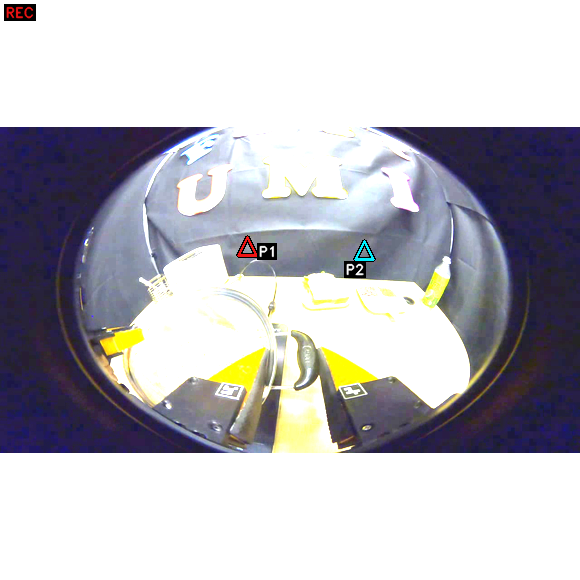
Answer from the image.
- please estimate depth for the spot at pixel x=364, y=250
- Depth: 59.4 centimetres.
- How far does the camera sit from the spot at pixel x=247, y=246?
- Around 61.5 centimetres.
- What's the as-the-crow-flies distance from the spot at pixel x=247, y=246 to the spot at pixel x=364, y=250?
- About 54.3 centimetres apart.
